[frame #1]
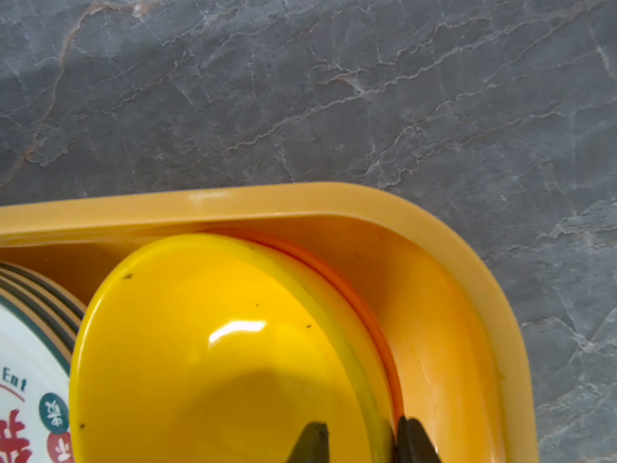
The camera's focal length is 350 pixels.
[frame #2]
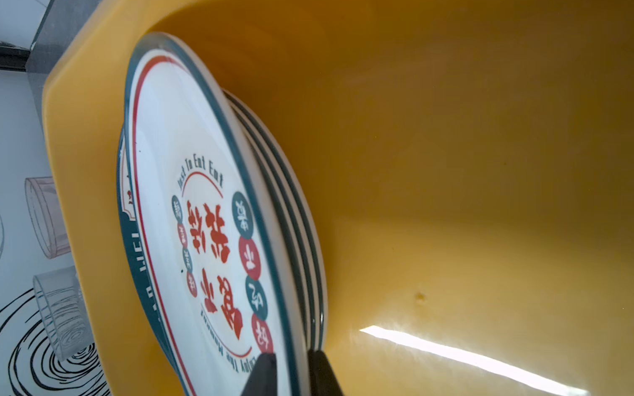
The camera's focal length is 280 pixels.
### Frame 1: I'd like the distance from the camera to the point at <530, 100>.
13.6 centimeters.

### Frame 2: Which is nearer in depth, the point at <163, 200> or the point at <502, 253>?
The point at <502, 253>.

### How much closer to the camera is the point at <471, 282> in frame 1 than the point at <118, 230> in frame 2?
14.3 centimeters.

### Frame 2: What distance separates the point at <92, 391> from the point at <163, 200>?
68.2 centimeters.

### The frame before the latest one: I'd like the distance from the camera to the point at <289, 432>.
13.8 centimeters.

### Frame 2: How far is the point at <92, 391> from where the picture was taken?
56.4 centimeters.

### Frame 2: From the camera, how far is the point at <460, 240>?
11.3 centimeters.

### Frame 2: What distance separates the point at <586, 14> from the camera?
8.4 centimeters.

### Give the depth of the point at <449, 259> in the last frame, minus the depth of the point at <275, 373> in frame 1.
-2.1 centimeters.

